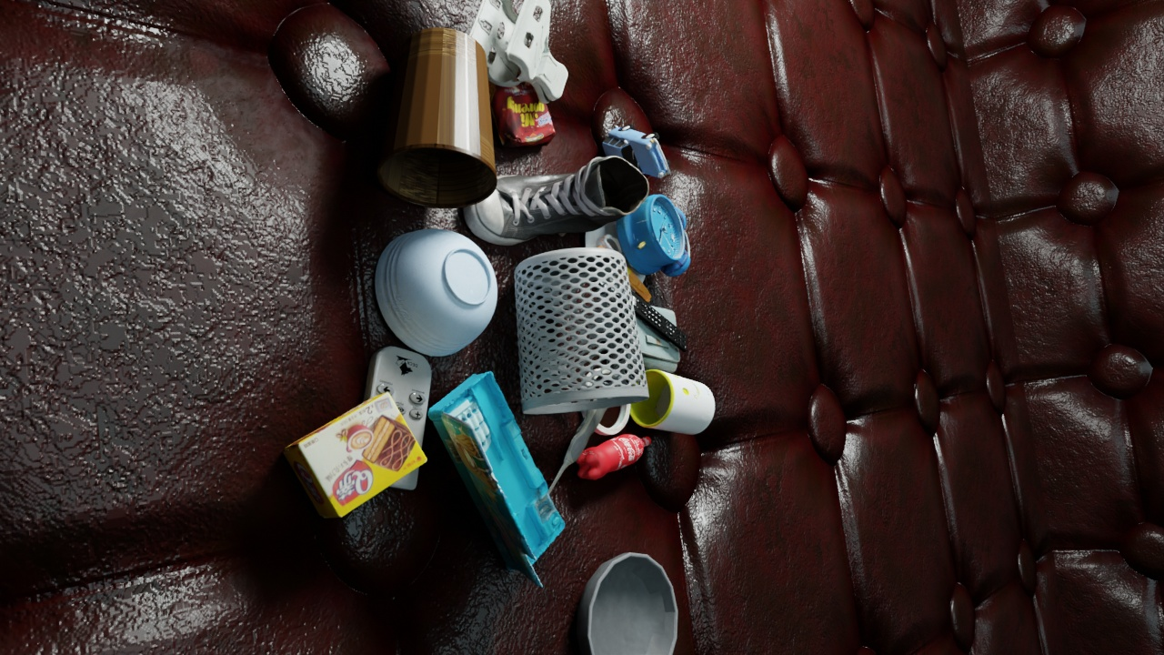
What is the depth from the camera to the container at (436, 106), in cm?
95.7
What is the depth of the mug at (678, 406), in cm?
120.8
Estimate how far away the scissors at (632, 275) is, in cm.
121.7
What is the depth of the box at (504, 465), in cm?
94.9
